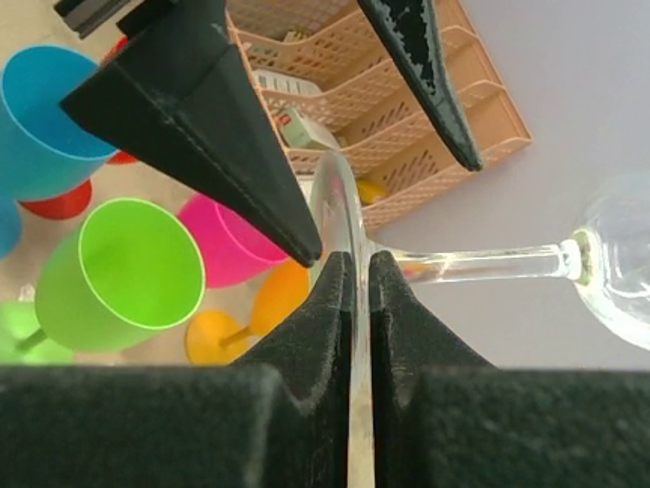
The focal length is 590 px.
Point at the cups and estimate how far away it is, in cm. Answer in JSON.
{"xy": [124, 273], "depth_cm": 40.1}
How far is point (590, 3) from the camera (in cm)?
73.5
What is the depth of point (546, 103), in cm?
76.8
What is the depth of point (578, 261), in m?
0.18
